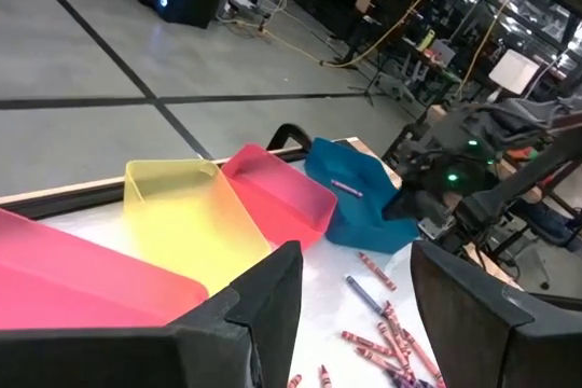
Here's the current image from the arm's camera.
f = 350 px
1. How far must the arm move sideways so the gripper is aligned with the pink tray located at 56,283?
left: 29.0cm
2. What's the range from the camera to the pink tray located at 56,283?
36.0cm
